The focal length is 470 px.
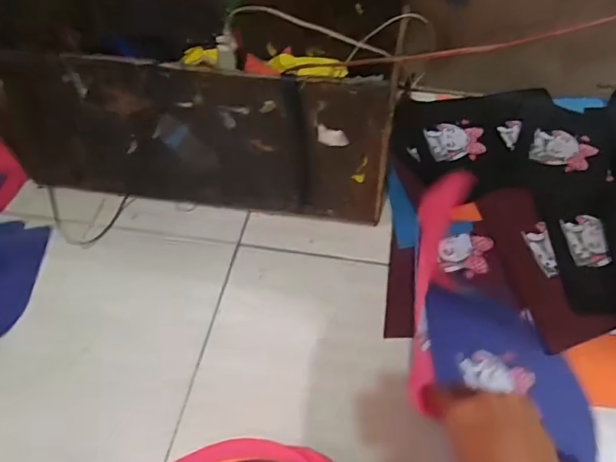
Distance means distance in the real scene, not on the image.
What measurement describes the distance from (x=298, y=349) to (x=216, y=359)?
0.323 ft

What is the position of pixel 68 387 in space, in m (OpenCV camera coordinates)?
(-0.285, 0.186, 0.568)

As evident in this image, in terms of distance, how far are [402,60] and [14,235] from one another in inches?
23.81

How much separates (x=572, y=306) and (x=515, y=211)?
0.155 meters

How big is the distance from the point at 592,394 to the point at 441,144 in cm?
41.6

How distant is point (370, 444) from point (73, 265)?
441 millimetres

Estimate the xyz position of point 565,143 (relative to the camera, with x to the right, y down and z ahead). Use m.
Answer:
(0.415, -0.141, 0.759)

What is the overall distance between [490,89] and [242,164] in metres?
0.457

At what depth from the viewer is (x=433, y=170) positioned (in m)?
0.738

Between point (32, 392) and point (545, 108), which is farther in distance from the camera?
point (545, 108)

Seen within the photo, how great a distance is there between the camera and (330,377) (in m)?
0.572

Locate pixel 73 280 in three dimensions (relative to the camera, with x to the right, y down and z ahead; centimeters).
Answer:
(-30.9, 6.5, 62.8)

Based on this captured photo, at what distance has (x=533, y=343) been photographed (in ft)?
1.844

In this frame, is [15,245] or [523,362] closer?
[523,362]

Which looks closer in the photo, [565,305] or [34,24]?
[565,305]

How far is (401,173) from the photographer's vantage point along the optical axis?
73.8 centimetres

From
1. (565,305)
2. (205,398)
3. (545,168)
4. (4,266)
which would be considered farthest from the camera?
(545,168)

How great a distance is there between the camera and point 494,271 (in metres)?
0.628

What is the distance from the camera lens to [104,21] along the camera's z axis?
0.752 meters

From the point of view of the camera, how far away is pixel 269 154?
2.084 feet

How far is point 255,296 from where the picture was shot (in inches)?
24.15

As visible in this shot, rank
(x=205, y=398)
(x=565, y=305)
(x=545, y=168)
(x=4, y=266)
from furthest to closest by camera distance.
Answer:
(x=545, y=168), (x=4, y=266), (x=565, y=305), (x=205, y=398)

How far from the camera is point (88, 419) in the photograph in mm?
555
